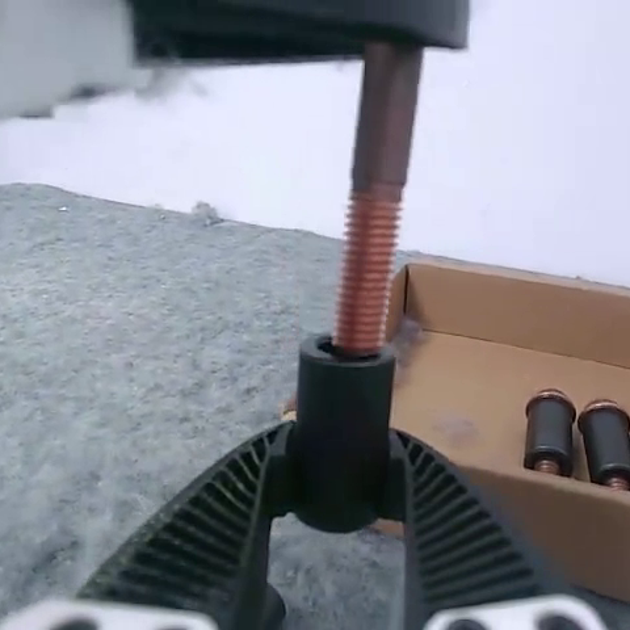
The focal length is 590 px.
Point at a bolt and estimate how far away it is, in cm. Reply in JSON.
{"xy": [368, 263], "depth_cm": 10.8}
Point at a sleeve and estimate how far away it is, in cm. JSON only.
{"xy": [341, 406], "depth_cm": 10.8}
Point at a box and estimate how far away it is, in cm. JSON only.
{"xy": [561, 316], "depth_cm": 32.5}
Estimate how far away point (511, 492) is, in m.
0.192
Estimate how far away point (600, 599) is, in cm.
19.6
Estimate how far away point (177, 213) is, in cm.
54.1
